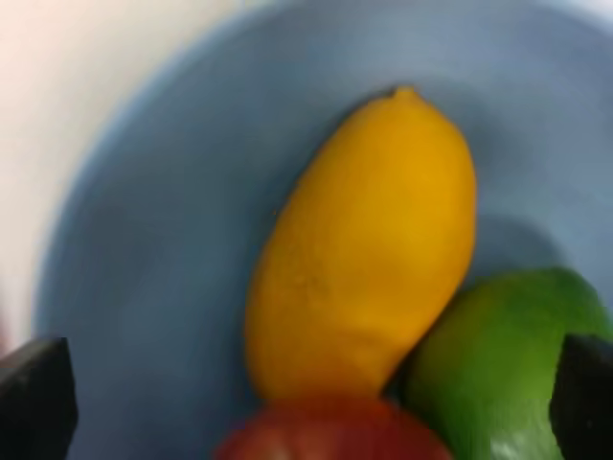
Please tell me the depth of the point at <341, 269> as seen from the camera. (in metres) 0.178 metres.
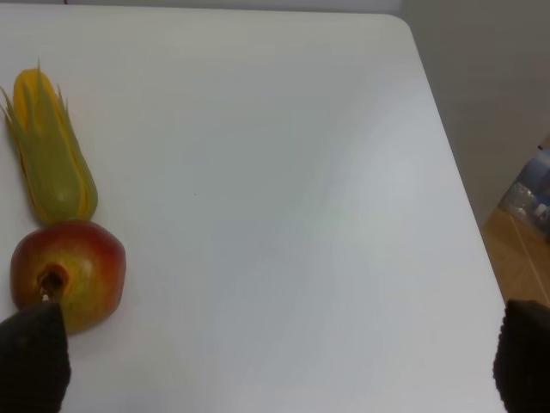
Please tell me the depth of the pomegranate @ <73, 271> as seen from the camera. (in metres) 0.333 metres.
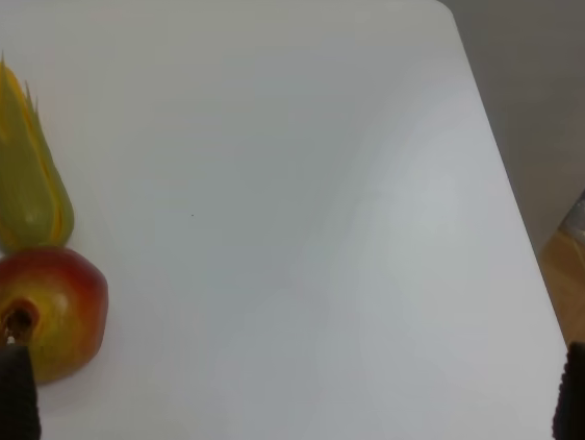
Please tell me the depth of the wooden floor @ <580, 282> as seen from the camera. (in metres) 1.563 metres.
